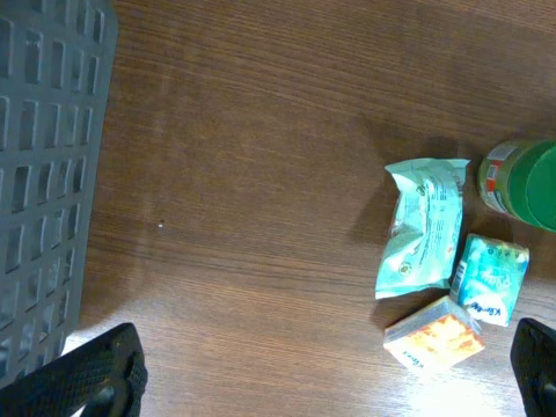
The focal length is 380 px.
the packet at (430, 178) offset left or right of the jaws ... right: 0.080 m
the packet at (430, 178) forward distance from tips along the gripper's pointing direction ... 0.209 m
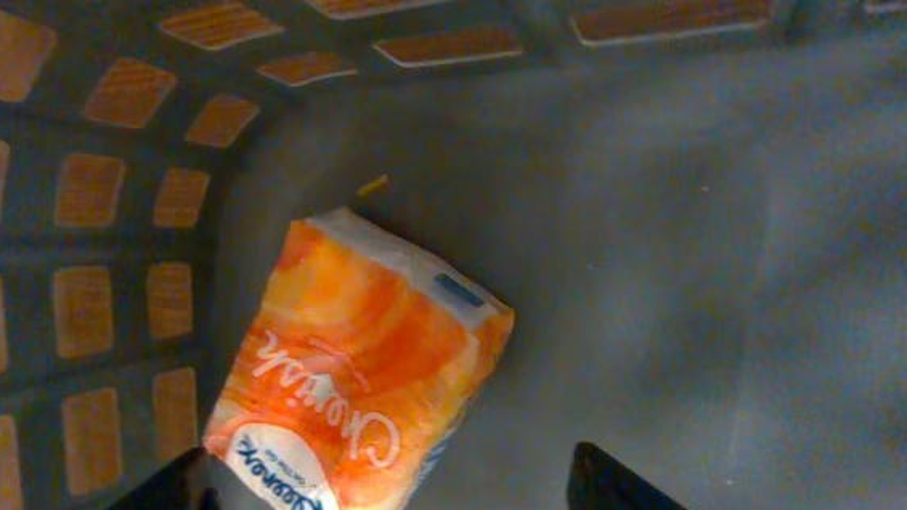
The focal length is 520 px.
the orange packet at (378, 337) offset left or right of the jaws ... left: 0.003 m
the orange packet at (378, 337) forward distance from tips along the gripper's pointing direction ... 0.029 m
